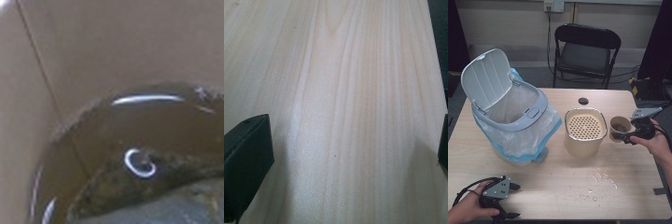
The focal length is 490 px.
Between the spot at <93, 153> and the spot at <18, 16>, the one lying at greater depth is the spot at <93, 153>.
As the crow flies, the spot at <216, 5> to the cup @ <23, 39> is 3.8 centimetres.
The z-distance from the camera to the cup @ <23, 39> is 9.0 centimetres.
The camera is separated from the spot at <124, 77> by 11.9 centimetres.
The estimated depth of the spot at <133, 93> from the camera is 12.5 centimetres.
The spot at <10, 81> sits 9.1 centimetres from the camera.
